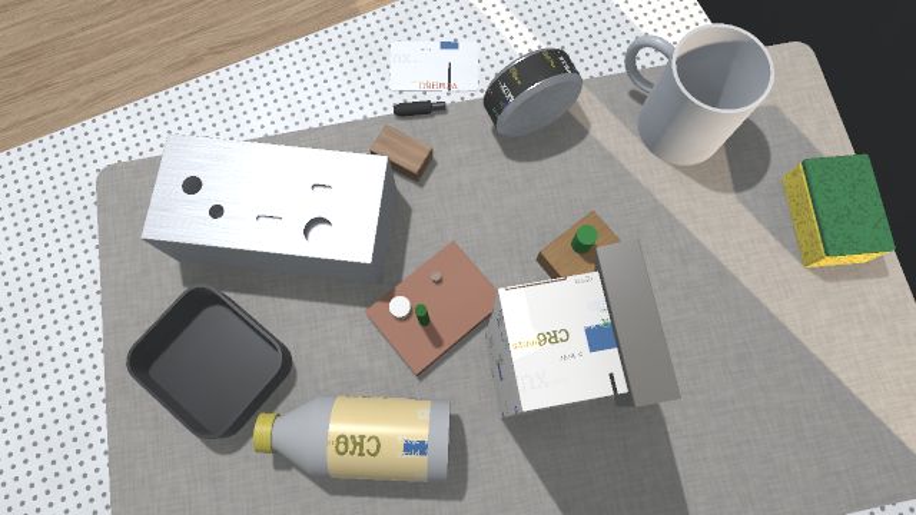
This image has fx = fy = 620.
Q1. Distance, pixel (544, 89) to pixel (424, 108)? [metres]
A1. 0.125

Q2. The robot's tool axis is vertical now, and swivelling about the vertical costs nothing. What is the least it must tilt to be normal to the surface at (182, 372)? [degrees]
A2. 0

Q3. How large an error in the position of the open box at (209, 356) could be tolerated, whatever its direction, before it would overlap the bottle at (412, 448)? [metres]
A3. 0.012

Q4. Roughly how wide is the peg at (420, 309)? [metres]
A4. 0.010

